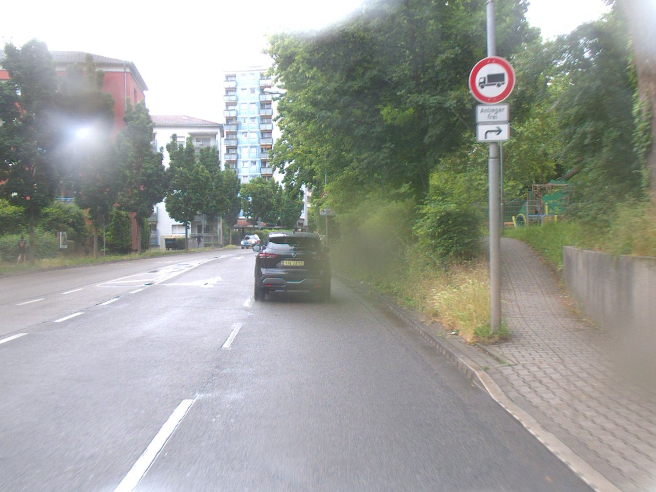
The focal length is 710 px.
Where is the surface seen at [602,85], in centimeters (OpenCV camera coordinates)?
(414, -231, 1068)

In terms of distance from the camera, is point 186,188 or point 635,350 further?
point 186,188

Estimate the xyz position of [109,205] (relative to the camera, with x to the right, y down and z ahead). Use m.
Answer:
(-13.88, -2.41, 45.01)

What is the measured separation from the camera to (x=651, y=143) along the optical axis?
9296mm

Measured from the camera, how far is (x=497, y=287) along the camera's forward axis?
39.0 ft

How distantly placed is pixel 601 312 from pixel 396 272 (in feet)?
29.3

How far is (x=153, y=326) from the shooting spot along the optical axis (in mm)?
11778

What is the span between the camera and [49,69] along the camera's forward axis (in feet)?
113

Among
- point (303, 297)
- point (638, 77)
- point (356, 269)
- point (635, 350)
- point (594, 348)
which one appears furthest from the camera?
point (356, 269)

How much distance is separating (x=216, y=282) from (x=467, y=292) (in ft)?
43.1

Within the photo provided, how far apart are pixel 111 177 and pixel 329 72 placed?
2877 cm

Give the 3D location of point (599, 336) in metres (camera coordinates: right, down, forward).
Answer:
(3.46, 1.09, 9.07)

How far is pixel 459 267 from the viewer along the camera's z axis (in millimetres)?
13847

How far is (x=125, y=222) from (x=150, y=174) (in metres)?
5.79

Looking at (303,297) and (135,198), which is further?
(135,198)

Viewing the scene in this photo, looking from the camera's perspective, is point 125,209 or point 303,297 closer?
point 303,297

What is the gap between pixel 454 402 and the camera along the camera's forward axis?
6628 millimetres

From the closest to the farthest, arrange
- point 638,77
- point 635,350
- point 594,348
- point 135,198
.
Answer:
point 635,350 → point 594,348 → point 638,77 → point 135,198

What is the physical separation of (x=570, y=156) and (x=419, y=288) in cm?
432

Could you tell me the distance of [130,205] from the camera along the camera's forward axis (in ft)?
176

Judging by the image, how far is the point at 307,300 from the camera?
1630 centimetres

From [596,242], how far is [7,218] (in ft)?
144

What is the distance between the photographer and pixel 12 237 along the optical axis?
46732 mm
